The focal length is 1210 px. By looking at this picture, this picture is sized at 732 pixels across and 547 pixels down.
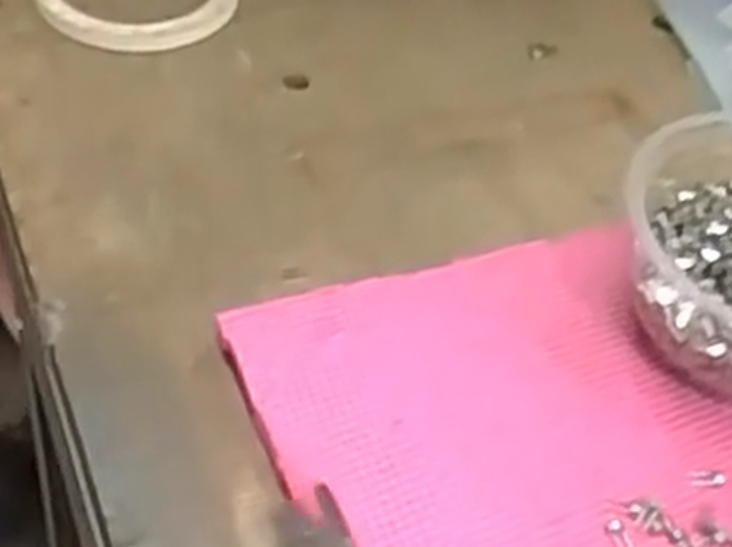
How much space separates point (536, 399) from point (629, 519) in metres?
0.054

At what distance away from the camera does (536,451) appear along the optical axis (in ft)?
1.379

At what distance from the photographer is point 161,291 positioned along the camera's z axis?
0.470 m

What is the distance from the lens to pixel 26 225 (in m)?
0.485

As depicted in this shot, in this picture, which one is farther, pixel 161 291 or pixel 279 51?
pixel 279 51

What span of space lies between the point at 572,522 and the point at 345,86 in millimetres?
244

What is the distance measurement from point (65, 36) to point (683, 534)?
0.358 metres

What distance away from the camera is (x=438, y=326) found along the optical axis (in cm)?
45.4

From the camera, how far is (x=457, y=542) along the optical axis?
398 millimetres

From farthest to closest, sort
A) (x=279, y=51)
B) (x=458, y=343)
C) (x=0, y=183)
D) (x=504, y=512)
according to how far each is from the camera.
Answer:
1. (x=279, y=51)
2. (x=0, y=183)
3. (x=458, y=343)
4. (x=504, y=512)

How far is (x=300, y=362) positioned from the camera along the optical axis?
0.434 meters

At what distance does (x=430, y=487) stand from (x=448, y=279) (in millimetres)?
95

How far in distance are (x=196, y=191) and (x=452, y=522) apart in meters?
0.181

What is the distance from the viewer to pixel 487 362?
0.442 m

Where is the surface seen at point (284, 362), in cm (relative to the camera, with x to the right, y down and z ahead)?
(-2.9, 3.2, 43.4)

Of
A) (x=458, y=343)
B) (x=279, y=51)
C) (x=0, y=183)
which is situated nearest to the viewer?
(x=458, y=343)

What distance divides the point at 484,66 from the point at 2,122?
224 millimetres

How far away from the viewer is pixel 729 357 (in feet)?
1.378

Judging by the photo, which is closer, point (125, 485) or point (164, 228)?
point (125, 485)

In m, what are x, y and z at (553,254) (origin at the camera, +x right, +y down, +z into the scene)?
(0.075, -0.008, 0.481)

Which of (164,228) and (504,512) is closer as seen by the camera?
(504,512)

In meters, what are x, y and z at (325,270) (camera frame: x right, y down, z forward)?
(-0.016, -0.001, 0.482)

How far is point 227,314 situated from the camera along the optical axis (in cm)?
44.5
